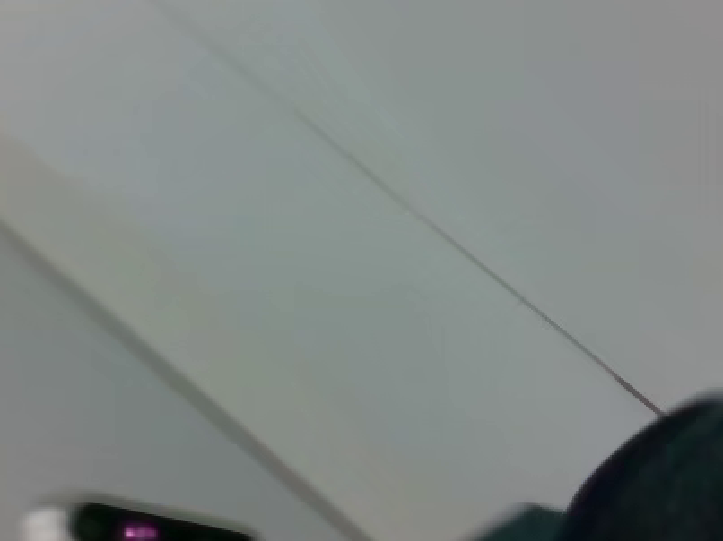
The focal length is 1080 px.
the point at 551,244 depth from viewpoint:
57.8 cm.
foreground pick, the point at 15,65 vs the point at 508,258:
The point at 508,258.
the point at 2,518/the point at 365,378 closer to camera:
The point at 365,378.
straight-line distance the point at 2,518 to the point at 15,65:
66.6 cm.
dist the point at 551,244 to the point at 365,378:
31.7 cm.
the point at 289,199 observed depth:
70.8 cm.
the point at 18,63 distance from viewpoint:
79.8 cm.
